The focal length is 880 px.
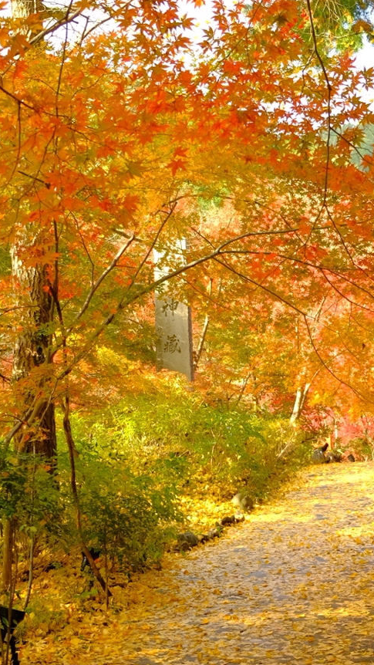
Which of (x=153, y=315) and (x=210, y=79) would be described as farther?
(x=153, y=315)

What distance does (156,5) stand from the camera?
5.75m

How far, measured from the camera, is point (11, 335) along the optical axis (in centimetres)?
712

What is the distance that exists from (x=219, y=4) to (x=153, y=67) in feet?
3.39

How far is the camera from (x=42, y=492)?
219 inches

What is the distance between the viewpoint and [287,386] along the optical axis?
45.9 feet

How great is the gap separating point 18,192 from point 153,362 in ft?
27.1

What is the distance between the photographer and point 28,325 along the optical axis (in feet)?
23.0

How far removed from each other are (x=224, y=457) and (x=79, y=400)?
4.43 meters

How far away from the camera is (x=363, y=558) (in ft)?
27.0

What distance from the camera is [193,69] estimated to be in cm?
642

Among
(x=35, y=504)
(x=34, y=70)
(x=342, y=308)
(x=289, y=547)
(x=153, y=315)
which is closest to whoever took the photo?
(x=35, y=504)

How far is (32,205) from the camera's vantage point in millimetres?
4989

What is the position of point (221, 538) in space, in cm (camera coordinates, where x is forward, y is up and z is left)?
(959, -227, -38)

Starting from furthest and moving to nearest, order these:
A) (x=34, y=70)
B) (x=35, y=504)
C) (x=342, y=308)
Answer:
(x=342, y=308)
(x=34, y=70)
(x=35, y=504)

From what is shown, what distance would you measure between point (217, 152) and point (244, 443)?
556 centimetres

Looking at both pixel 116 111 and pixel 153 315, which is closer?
pixel 116 111

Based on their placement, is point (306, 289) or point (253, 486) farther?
point (253, 486)

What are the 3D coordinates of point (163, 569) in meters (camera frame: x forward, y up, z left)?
(8.02, -2.19, 0.22)

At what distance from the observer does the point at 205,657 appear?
18.2ft

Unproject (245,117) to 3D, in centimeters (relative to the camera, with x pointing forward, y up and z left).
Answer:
(614, 148, -41)

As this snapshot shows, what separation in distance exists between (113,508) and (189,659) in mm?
1885

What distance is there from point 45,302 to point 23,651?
9.73 ft
